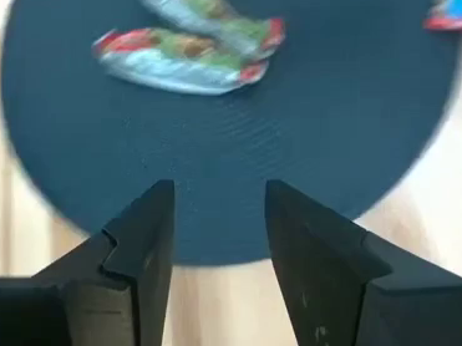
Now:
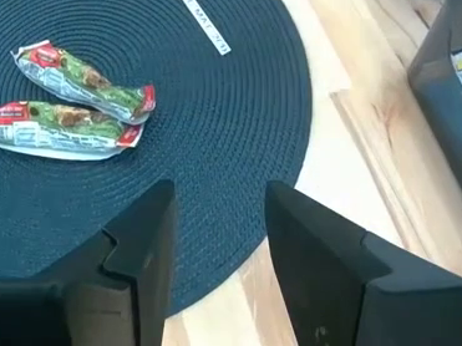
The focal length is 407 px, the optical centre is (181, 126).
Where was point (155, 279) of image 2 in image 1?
on the gripper
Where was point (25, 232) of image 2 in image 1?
[143, 158]
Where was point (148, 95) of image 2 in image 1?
[276, 28]
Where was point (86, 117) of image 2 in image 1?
[209, 48]
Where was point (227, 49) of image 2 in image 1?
out of view
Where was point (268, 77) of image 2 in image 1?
[415, 15]
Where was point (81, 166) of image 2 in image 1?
[200, 99]
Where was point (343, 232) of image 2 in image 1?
on the gripper
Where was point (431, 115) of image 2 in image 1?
out of view
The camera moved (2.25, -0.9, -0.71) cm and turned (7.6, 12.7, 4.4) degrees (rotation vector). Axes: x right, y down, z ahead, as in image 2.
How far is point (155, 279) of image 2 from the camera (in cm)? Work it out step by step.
In image 1: it moves with the camera, so can't triangulate
Depth by eye ≈ 7.4 cm
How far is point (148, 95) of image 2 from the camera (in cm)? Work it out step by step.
In image 1: (276, 28)
Lens distortion: small
With the camera's turn undone = (276, 28) rotated by (-7.6, -12.7, -4.4) degrees = (178, 82)
Parallax in x = 178 - 148 = 30 px
Pixels from centre = 178 - 181 = -3 px
Depth = (focal length × move right - pixels from centre × move ahead) / parallax = (407 × 2.25 - (-3) × (-0.71)) / 30 = (915.75 - 2.13) / 30 = 913.62 / 30 = 30.5 cm
